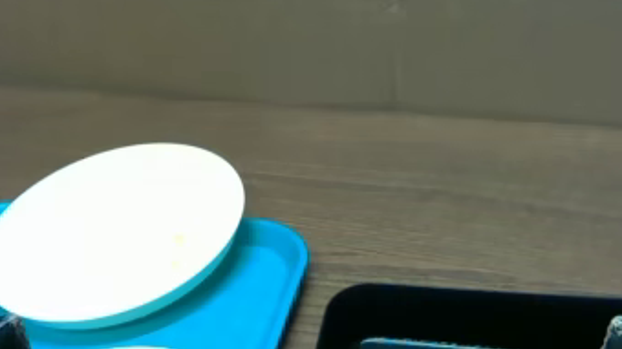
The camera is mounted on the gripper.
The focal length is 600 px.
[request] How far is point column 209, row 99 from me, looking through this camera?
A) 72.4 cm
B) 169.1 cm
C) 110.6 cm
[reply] A
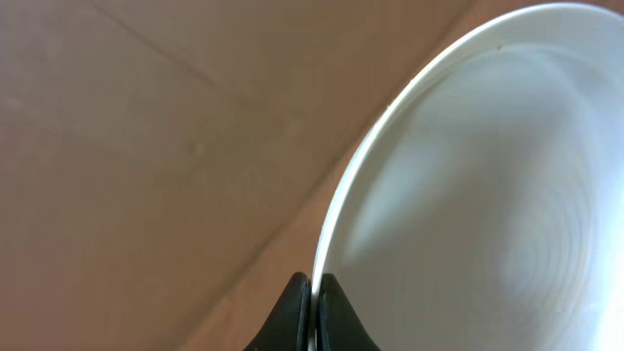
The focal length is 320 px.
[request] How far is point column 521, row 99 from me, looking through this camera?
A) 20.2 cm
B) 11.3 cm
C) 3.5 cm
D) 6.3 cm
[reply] B
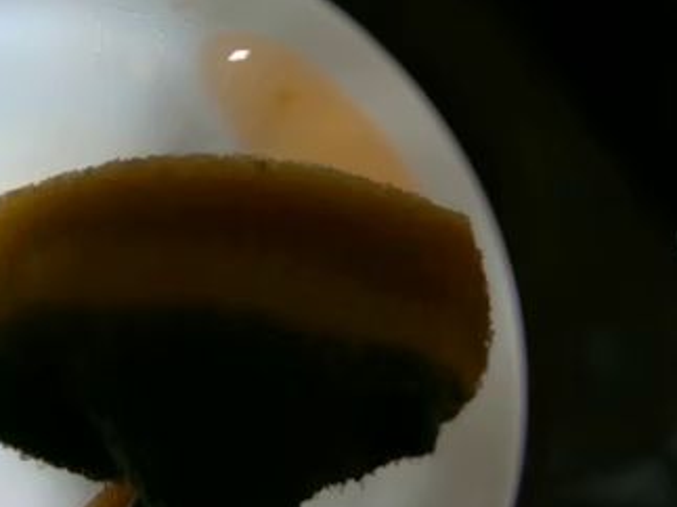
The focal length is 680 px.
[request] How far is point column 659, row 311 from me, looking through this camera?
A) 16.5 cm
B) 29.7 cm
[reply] A
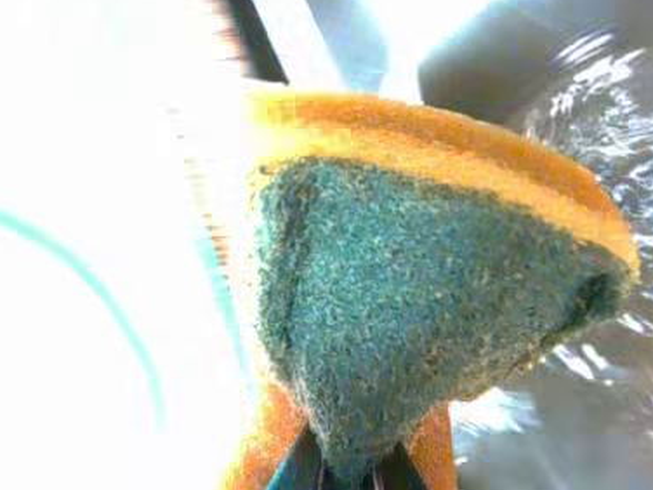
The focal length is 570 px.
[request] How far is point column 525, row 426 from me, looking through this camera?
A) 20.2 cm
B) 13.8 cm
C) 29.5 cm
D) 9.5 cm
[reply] A
